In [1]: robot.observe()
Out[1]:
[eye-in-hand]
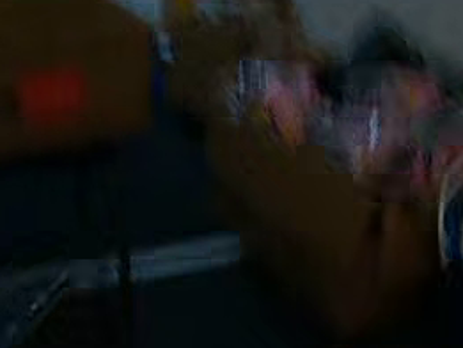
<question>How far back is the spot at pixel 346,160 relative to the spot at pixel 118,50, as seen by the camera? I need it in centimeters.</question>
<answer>~18.3 centimetres</answer>
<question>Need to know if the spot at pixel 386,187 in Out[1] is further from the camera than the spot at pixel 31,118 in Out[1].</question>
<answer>yes</answer>
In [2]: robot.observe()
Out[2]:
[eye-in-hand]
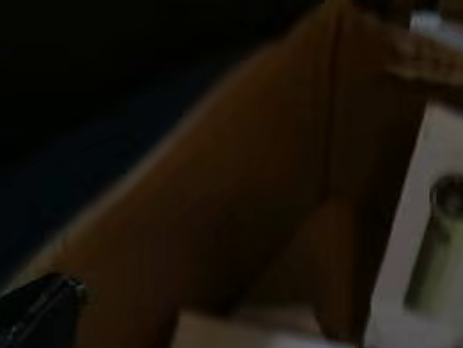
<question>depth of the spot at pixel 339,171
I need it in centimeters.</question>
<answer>~46.1 centimetres</answer>
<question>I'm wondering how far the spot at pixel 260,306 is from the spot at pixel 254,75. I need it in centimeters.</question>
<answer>~15.2 centimetres</answer>
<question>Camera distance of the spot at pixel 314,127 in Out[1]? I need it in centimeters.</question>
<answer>~124.0 centimetres</answer>
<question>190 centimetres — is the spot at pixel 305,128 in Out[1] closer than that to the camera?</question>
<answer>yes</answer>
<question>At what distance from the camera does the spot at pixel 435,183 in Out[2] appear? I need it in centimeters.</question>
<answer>~34.9 centimetres</answer>
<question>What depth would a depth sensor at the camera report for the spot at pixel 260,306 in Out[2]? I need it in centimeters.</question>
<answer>~43.4 centimetres</answer>
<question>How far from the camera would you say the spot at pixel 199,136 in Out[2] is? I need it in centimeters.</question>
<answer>~33.5 centimetres</answer>
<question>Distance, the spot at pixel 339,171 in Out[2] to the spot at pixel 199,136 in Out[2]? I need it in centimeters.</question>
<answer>~15.2 centimetres</answer>
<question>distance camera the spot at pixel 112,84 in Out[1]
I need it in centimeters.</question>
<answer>~101.2 centimetres</answer>
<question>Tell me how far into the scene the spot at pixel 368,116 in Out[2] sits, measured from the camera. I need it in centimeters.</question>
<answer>~41.2 centimetres</answer>
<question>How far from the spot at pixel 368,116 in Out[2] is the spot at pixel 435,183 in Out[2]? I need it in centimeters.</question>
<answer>~7.7 centimetres</answer>
